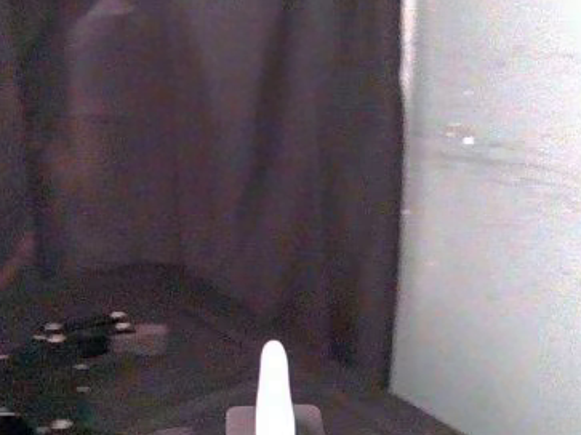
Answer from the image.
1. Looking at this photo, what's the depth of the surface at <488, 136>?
80.3 centimetres.
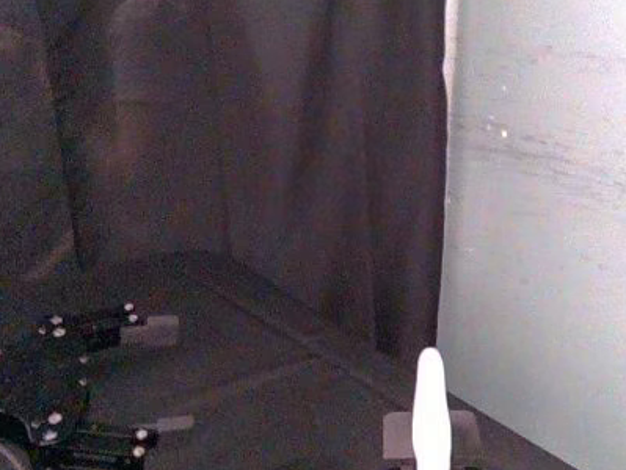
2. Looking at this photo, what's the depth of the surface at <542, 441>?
84.9 centimetres.
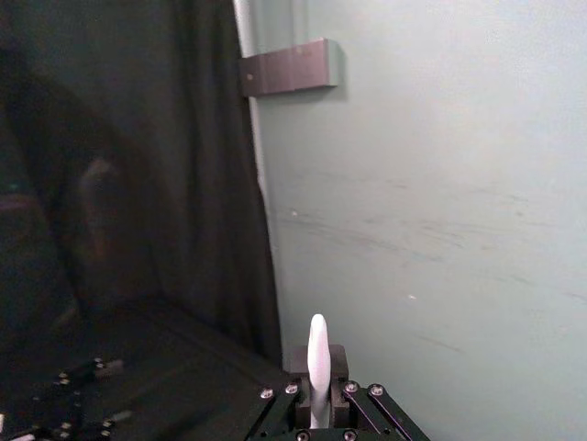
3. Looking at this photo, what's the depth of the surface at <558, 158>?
53.8 centimetres.
